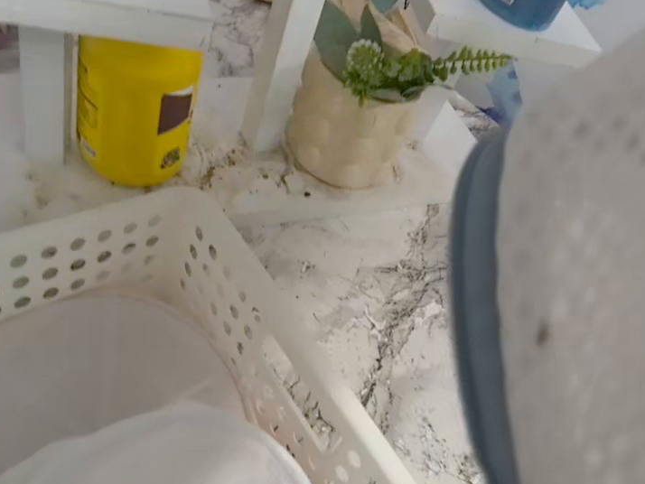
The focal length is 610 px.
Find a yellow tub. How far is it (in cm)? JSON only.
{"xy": [137, 110], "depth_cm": 36.5}
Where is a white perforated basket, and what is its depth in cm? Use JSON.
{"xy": [17, 293], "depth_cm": 30.5}
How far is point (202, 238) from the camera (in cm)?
34.7
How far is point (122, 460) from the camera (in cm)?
25.0
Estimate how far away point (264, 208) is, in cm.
45.5
